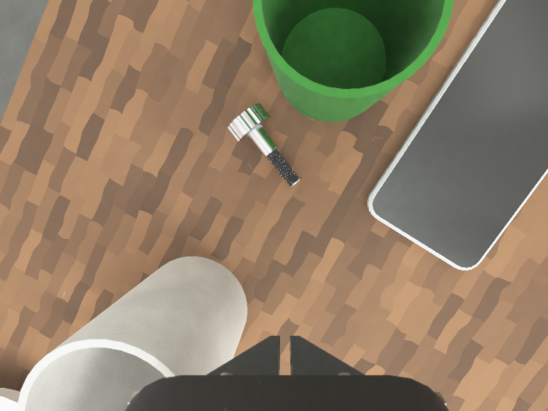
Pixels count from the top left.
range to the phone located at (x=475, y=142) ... 21.7 centimetres
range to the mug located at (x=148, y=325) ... 15.2 centimetres
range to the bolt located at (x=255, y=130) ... 21.8 centimetres
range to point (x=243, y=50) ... 22.9 centimetres
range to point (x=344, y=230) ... 23.8 centimetres
